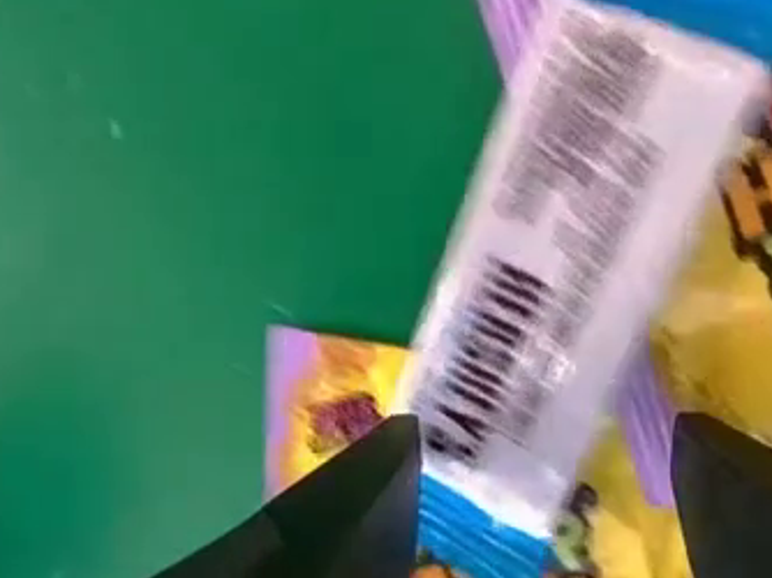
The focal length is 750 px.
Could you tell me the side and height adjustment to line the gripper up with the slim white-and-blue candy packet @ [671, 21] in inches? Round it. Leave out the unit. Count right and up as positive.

[0, 2]

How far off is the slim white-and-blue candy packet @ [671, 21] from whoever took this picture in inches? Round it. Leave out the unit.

3

